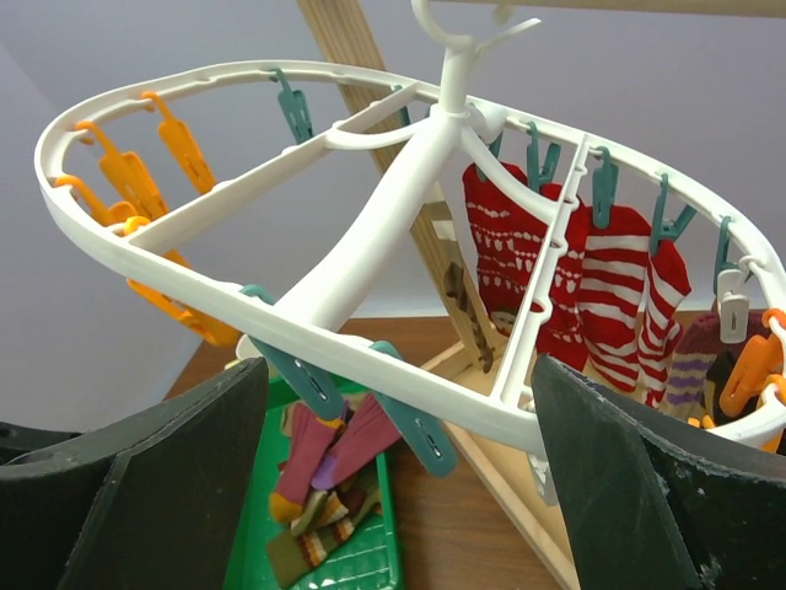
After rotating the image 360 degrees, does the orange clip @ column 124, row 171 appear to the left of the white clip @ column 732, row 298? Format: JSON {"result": "yes"}
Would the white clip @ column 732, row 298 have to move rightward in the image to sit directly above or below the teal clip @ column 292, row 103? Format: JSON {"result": "no"}
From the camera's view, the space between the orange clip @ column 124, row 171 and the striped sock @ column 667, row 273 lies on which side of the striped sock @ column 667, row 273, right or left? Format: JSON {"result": "left"}
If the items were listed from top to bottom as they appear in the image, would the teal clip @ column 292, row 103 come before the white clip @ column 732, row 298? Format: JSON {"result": "yes"}
